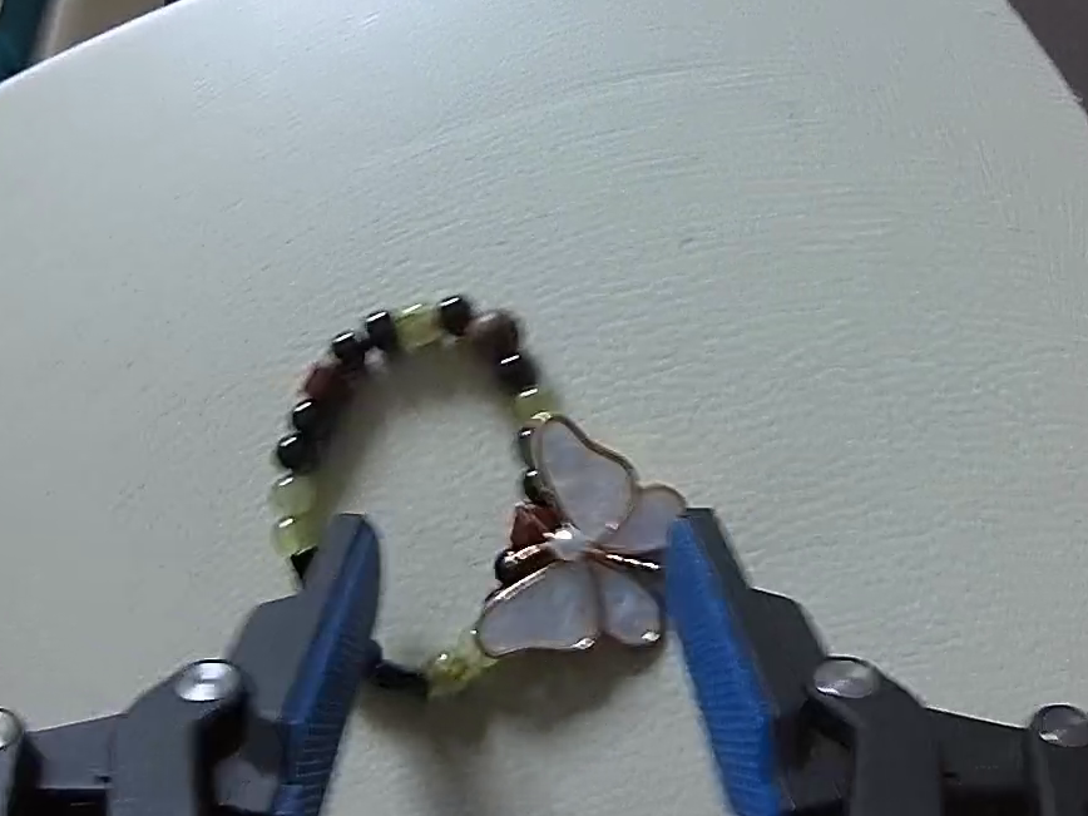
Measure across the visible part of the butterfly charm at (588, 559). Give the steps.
Physical span ~ 3.4 cm
Edge pixels: (562, 650), (618, 455)
Apparent span = sqrt((618 - 562)**2 + (650 - 455)**2) = 203 px
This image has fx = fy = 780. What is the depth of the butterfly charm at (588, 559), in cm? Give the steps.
Distance from the camera = focal length * physical span / apparent span = 780 * 3.4 / 203 = 13.1 cm
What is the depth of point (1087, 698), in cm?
9.9
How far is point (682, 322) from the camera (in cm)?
14.1
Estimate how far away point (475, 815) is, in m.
0.114
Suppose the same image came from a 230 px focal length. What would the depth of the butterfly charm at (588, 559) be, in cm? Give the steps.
Distance from the camera = focal length * physical span / apparent span = 230 * 3.4 / 203 = 3.9 cm
